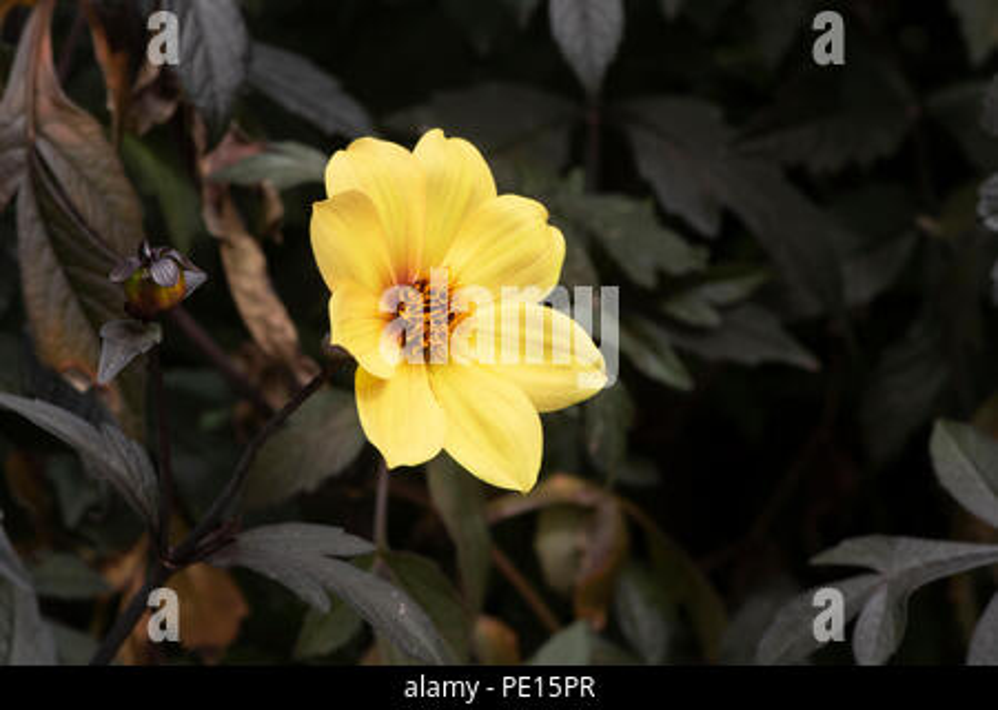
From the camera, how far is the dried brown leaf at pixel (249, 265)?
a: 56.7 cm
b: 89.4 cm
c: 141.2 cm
a: 56.7 cm
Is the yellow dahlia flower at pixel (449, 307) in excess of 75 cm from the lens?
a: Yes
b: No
b: No
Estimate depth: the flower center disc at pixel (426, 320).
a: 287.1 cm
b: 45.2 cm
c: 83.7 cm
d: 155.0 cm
b: 45.2 cm
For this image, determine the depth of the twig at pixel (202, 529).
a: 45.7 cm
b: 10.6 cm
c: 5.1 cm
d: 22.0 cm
a: 45.7 cm
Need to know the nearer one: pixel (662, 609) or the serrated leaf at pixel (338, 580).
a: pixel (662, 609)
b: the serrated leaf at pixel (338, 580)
b: the serrated leaf at pixel (338, 580)
